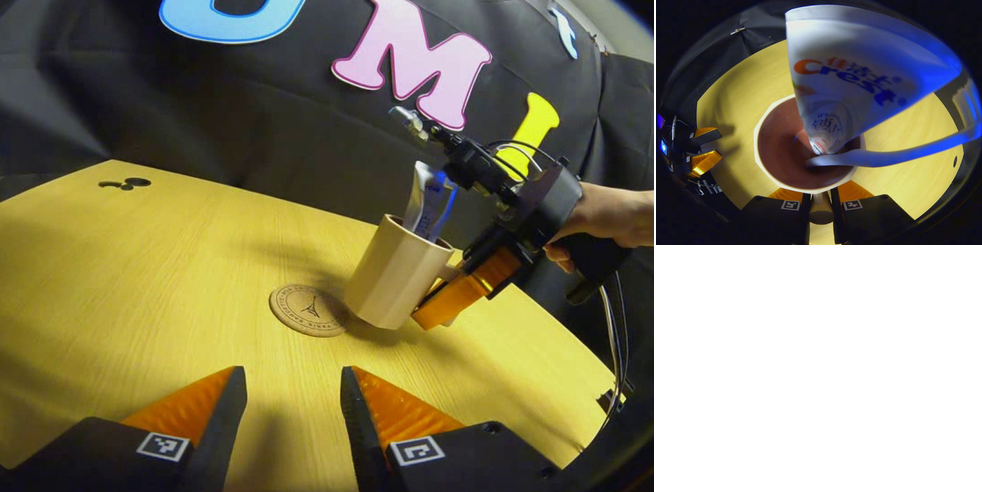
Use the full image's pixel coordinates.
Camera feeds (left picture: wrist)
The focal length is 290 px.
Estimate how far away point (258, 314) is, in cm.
27.6
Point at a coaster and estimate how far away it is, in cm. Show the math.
Location: (308, 311)
Endpoints: (270, 293), (343, 325)
Size in pixels = √((343 - 270)² + (325 - 293)²) = 80 px
Real size ≈ 8.8 cm
Depth = focal length · real size / size in pixels = 290 · 8.8 / 80 = 31.9 cm
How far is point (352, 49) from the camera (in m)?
0.450
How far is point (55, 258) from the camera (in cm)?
21.7
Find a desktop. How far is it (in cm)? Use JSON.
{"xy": [84, 291], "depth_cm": 20.2}
